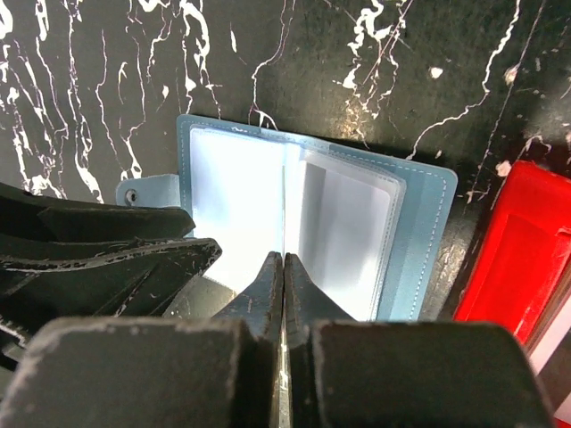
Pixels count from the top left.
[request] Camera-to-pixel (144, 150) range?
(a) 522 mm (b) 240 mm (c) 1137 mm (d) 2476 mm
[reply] b
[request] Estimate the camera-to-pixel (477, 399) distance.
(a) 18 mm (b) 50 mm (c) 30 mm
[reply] c
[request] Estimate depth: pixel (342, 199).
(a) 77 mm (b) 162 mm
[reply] b
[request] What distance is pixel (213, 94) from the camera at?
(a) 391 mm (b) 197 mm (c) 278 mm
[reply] b
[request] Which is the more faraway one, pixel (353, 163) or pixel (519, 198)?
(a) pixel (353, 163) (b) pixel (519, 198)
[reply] a
